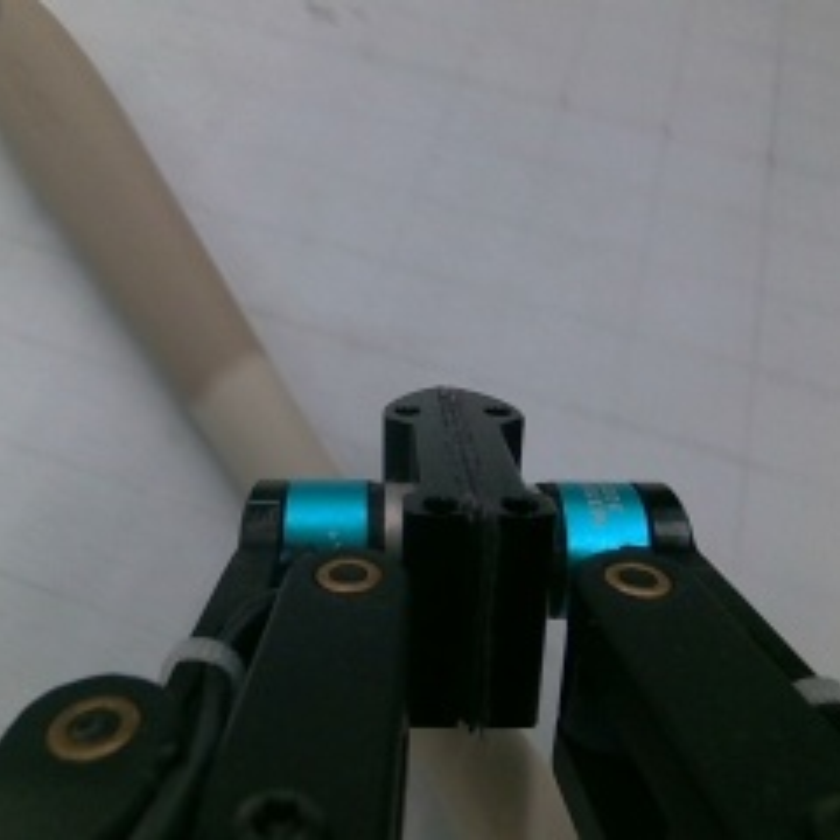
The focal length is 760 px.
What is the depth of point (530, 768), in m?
0.091
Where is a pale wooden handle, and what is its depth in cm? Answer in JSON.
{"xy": [89, 169], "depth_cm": 14.7}
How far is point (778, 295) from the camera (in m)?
0.150
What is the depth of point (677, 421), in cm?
13.5
